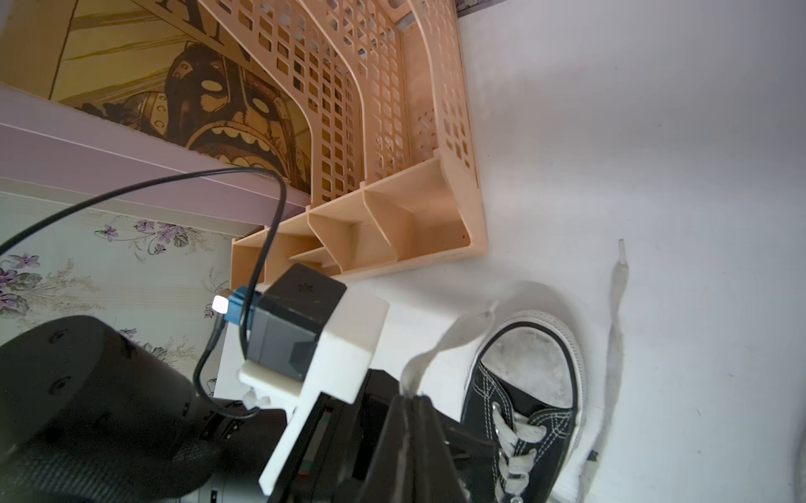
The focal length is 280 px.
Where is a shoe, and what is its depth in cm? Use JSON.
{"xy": [524, 395], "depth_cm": 21.3}
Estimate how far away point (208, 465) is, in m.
0.143
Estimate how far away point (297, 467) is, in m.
0.121
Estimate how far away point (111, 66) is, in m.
0.218
